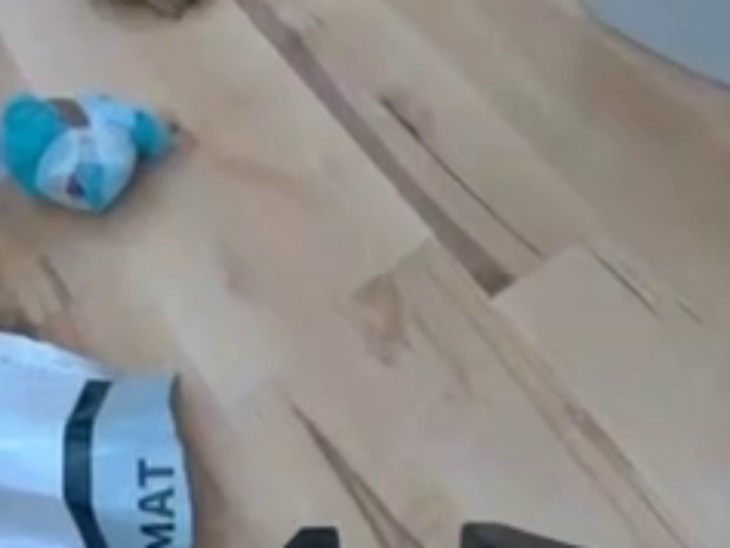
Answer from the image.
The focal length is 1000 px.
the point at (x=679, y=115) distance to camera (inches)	13
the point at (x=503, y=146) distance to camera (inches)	14
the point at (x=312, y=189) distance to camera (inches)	14
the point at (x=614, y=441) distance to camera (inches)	11
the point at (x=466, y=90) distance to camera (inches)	14
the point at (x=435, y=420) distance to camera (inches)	12
